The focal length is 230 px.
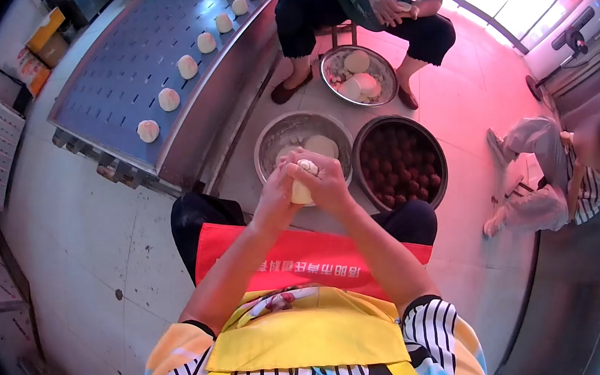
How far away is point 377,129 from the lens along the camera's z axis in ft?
3.00

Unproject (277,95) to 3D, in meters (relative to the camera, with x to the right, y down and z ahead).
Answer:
(-0.104, -0.406, 0.966)

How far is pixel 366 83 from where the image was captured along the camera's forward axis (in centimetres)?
98.5

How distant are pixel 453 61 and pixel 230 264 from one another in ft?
6.03

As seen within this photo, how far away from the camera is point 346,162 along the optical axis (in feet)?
2.88

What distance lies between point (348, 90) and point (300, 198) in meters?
0.82

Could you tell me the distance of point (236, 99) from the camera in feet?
2.48

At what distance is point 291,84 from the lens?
3.065 feet

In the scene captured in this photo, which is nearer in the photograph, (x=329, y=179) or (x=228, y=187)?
(x=329, y=179)

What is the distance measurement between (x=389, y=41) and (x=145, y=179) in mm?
1436

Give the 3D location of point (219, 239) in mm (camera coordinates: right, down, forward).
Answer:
(-165, 105, 445)

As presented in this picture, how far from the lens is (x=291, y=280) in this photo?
49.5 centimetres

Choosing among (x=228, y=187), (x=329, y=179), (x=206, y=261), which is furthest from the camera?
(x=228, y=187)

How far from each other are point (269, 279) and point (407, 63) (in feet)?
3.62

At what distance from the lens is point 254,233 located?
1.081ft

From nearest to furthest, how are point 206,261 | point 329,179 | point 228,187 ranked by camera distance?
point 329,179 → point 206,261 → point 228,187

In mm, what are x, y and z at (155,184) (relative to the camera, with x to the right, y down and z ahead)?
(-504, -11, 694)

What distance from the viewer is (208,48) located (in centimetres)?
63.1

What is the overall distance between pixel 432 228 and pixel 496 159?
44.93 inches

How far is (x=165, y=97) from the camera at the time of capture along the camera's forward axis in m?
0.56

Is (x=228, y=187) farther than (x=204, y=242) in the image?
Yes

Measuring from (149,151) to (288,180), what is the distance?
483mm
